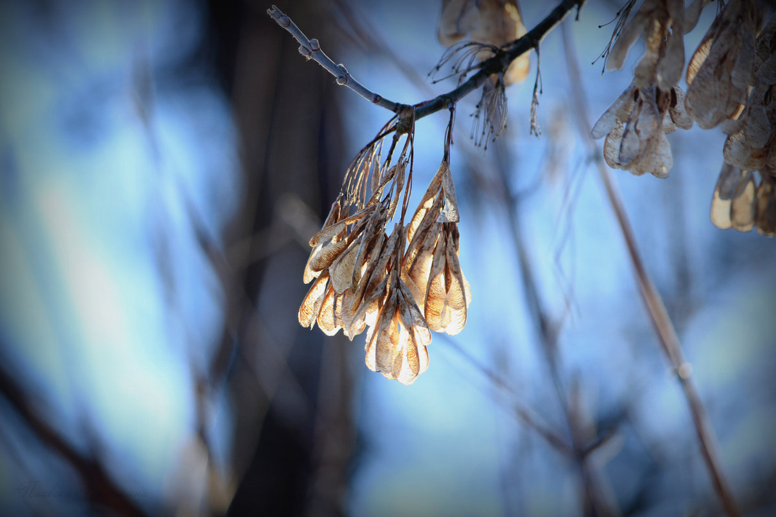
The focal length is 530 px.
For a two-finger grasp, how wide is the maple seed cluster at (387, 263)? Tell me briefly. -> Something like 5.5 centimeters.
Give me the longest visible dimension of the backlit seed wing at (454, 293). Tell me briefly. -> Around 3.5 centimeters long.
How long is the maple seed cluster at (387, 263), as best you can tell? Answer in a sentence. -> It measures roughly 8.8 centimeters.
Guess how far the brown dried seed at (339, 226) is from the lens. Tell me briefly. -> Approximately 19.7 centimeters.
